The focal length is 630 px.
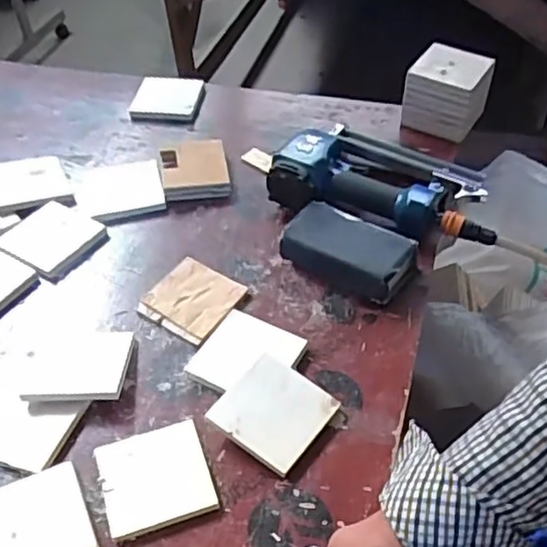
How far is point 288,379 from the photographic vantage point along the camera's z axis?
22.86 inches

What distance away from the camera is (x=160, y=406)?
23.36 inches

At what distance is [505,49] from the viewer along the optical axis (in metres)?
1.65

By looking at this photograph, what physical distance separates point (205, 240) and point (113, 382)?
0.733 feet

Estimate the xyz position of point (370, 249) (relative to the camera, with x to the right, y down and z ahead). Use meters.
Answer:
(0.105, -0.019, 0.679)

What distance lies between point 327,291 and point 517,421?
313 millimetres

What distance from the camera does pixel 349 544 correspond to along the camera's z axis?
422mm

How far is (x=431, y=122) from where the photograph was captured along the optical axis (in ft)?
2.87

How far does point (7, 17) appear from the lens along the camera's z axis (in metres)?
2.22

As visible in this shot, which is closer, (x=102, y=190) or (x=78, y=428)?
(x=78, y=428)

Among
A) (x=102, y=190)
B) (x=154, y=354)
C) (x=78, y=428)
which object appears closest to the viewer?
(x=78, y=428)

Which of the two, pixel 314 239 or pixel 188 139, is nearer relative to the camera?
pixel 314 239

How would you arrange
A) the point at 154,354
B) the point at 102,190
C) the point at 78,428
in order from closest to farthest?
the point at 78,428, the point at 154,354, the point at 102,190

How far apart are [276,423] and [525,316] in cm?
38.8

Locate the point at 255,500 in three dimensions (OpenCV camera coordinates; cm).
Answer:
(-1.5, 19.7, 52.0)

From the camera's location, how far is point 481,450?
402mm

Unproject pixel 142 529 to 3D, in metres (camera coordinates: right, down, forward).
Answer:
(-0.107, 0.214, 0.502)

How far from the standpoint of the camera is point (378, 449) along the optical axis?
21.42 inches

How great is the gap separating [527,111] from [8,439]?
1.58 metres

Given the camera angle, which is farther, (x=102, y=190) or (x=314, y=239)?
(x=102, y=190)

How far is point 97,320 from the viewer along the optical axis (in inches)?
26.69

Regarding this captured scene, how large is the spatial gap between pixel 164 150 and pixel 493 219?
466mm

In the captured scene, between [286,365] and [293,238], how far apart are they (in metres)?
0.17
